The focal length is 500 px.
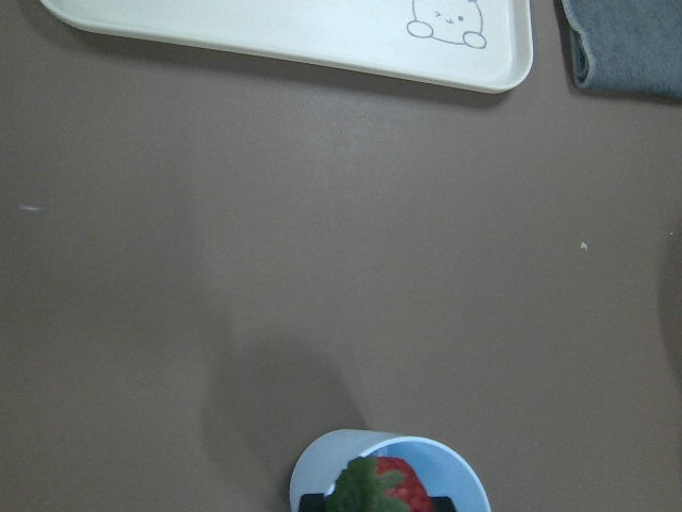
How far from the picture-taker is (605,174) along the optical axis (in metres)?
0.36

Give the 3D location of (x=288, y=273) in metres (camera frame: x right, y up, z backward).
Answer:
(-0.030, -0.008, -0.274)

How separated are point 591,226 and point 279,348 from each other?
0.761 feet

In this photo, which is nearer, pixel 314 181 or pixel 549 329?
pixel 314 181

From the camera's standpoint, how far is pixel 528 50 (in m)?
0.34

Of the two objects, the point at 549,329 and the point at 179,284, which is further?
the point at 549,329

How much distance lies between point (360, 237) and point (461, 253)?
2.65 inches

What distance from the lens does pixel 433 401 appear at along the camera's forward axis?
288mm

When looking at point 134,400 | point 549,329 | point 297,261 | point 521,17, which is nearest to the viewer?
point 134,400

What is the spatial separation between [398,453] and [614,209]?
0.793 feet

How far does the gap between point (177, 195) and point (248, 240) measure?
44mm

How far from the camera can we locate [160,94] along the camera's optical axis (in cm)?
26.9

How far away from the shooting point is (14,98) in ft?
0.81

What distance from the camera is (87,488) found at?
22.9cm

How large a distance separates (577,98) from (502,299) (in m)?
0.16

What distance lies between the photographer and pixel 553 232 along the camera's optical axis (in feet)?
1.09

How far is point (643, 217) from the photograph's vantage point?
360mm

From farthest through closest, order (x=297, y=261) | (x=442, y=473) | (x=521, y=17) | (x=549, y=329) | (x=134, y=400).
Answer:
(x=521, y=17), (x=549, y=329), (x=297, y=261), (x=134, y=400), (x=442, y=473)

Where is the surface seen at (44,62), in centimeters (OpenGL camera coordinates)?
(-15.3, 10.1, -25.3)

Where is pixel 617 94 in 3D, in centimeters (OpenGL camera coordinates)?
(20.7, 12.4, -37.1)

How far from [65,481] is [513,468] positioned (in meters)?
0.24

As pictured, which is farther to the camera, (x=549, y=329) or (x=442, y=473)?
(x=549, y=329)

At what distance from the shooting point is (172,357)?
25.0 cm
